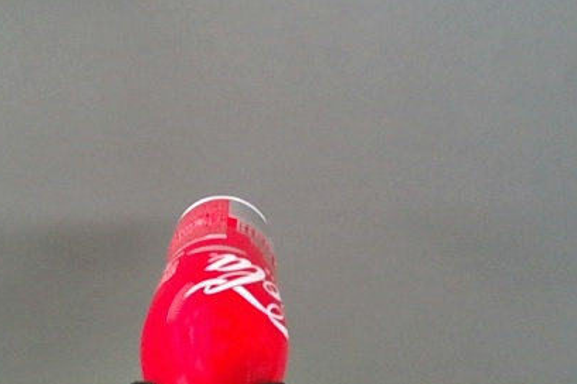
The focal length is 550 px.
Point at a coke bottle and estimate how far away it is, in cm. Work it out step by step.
Position in the image: (215, 338)
Opposite edges: (145, 379), (279, 381)
Size in the image = sqrt((279 - 145)^2 + (381 - 379)^2) = 134 px
Physical size: about 4.1 cm
Distance = focal length * physical size / size in the image = 550 * 4.1 / 134 = 16.8 cm
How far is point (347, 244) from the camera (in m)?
0.62
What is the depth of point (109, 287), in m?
0.61
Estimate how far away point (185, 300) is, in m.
0.18
